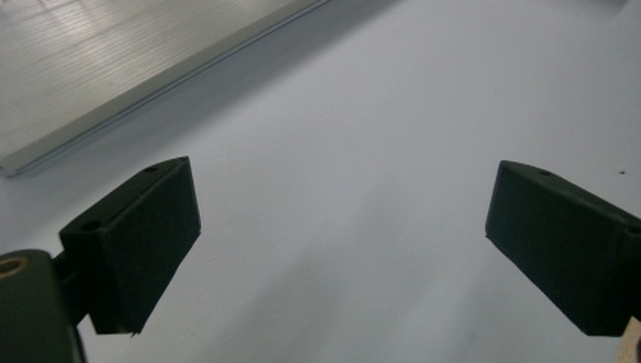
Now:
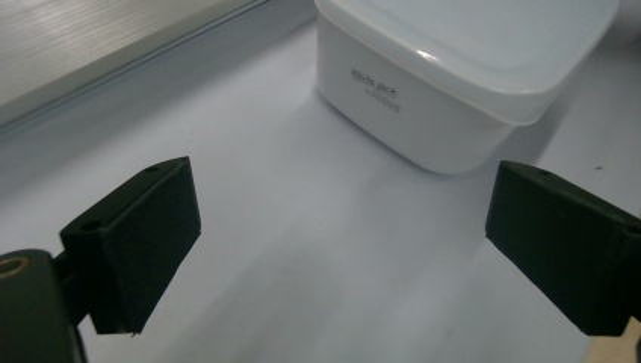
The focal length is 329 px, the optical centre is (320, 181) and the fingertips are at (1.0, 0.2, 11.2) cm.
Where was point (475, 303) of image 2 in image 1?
[492, 306]
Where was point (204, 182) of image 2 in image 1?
[234, 193]
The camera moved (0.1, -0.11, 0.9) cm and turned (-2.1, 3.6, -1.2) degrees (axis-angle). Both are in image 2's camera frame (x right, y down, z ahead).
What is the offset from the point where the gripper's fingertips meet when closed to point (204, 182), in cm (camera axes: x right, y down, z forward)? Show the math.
Same point in image 1: (234, 193)
Lens distortion: small
Corrected for the turn = (234, 193) rotated by (2.1, -3.6, 1.2) degrees = (211, 179)
Parallax in x = 211 - 204 = 7 px, too small to triangulate
Depth by eye: about 15.8 cm
Right of the camera = (x - centre x) * depth / focal length = (204 - 320) * 15.8 / 329 = -5.6 cm
Down from the camera = (y - centre y) * depth / focal length = (182 - 181) * 15.8 / 329 = 0.0 cm
Offset = (right, down, depth) - fingertips = (-5.6, 0.0, 15.8) - (1.0, 0.2, 11.2) = (-6.6, -0.2, 4.6) cm
Between the fingers? no
